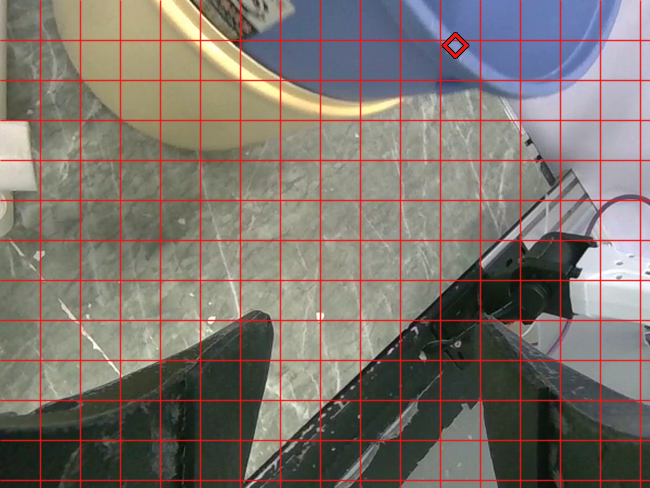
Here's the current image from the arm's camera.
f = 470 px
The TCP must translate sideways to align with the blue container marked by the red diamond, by three centimetres to the right.
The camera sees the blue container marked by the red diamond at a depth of seventeen centimetres.
